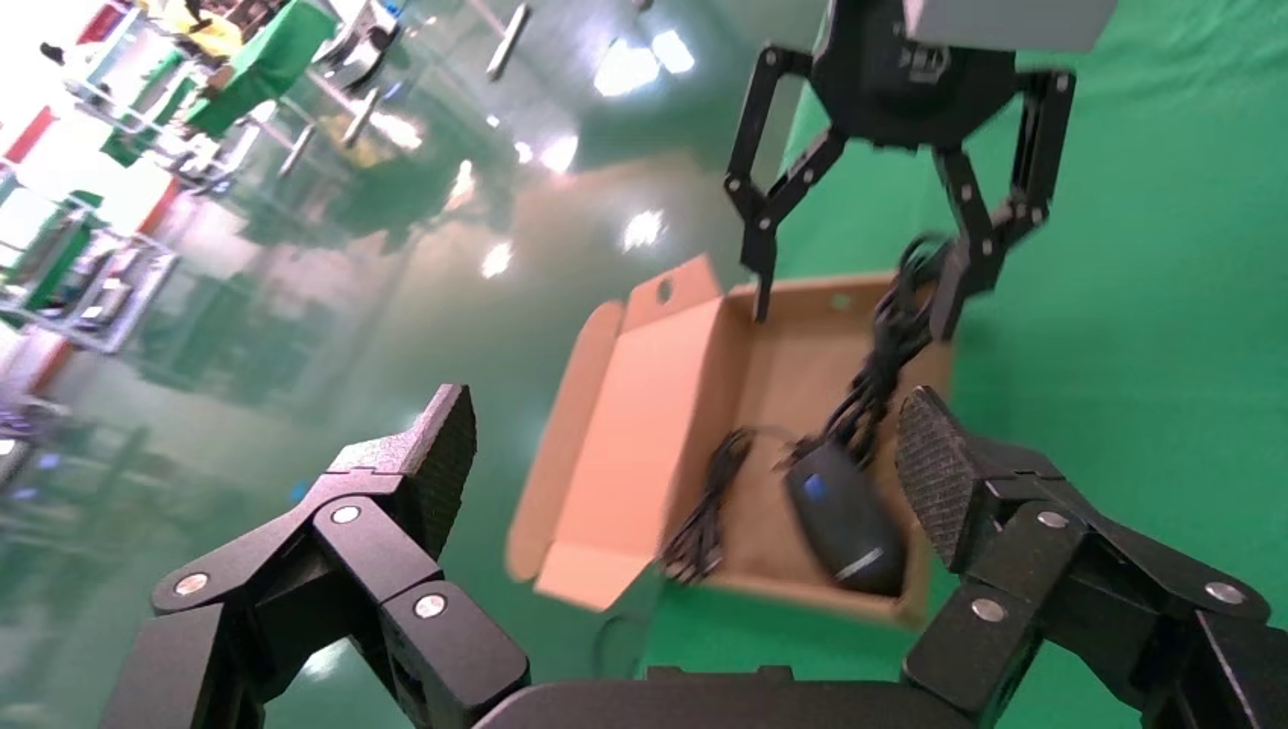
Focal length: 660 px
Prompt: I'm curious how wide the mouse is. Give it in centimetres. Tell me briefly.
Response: I'd estimate 5.5 centimetres.

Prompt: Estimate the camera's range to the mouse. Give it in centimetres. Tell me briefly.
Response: Approximately 42.5 centimetres.

